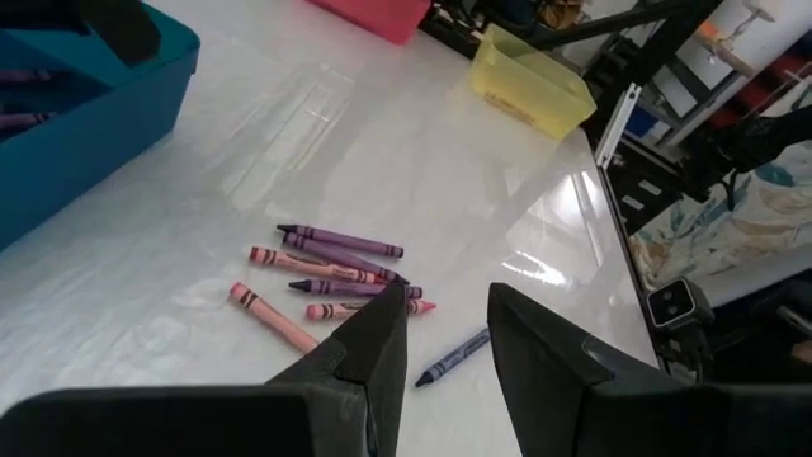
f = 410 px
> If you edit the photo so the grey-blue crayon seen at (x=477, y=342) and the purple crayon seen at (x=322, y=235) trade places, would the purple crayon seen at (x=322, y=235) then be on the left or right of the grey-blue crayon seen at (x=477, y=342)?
right
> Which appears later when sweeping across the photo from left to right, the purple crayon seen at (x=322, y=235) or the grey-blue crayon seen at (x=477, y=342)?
the grey-blue crayon
